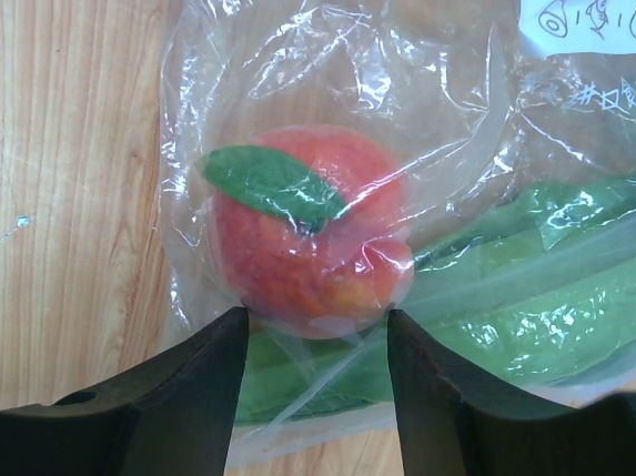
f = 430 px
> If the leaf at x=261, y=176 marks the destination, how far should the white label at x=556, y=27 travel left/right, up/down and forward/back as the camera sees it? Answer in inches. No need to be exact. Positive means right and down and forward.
-5, 3, -3
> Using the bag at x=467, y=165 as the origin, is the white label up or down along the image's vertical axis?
up
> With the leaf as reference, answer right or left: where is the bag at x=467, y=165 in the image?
right
